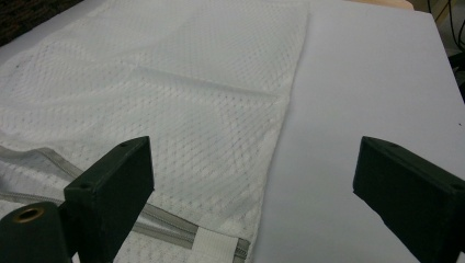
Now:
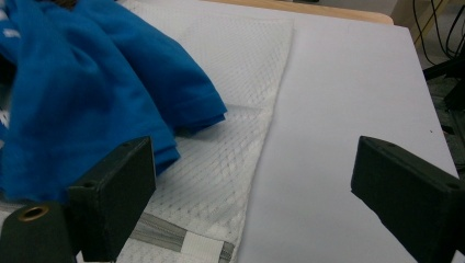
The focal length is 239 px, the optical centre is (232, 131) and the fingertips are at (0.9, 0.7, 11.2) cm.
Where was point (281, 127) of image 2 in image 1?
[298, 116]
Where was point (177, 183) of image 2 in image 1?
[187, 174]
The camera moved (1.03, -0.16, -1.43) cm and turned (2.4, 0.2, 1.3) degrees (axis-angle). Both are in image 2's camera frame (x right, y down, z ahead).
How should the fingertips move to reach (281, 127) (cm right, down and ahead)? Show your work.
In image 1: (298, 116)
Lens distortion: small
Corrected for the turn = (298, 116) rotated by (-2.4, -0.2, -1.3) degrees = (297, 125)
Shift in x = 297 - 281 = 16 px
Pixels from centre = 297 - 232 = 65 px
Depth = (focal length · move right - pixels from centre · move ahead) / shift = (239 · 1.03 - 65 · (-1.43)) / 16 = (246.17 - (-92.95)) / 16 = 339.12 / 16 = 21.2 cm
Right of the camera = (x - centre x) · depth / focal length = (281 - 232) · 21.2 / 239 = 4.3 cm
Down from the camera = (y - centre y) · depth / focal length = (127 - 131) · 21.2 / 239 = -0.4 cm
From the fingertips = (right, down, depth) - fingertips = (4.3, -0.4, 21.2) - (0.9, 0.7, 11.2) = (3.4, -1.1, 10.0) cm
Would closing now pinch that exact spot? no
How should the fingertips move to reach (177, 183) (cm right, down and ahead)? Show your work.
In image 1: (187, 174)
Lens distortion: small
Corrected for the turn = (187, 174) rotated by (-2.4, -0.2, -1.3) degrees = (187, 185)
Shift in x = 187 - 177 = 10 px
Pixels from centre = 187 - 232 = -45 px
Depth = (focal length · move right - pixels from centre · move ahead) / shift = (239 · 1.03 - (-45) · (-1.43)) / 10 = (246.17 - 64.35) / 10 = 181.82 / 10 = 18.2 cm
Right of the camera = (x - centre x) · depth / focal length = (177 - 232) · 18.2 / 239 = -4.2 cm
Down from the camera = (y - centre y) · depth / focal length = (183 - 131) · 18.2 / 239 = 4.0 cm
From the fingertips = (right, down, depth) - fingertips = (-4.2, 4.0, 18.2) - (0.9, 0.7, 11.2) = (-5.1, 3.3, 7.0) cm
Would closing now pinch that exact spot? no
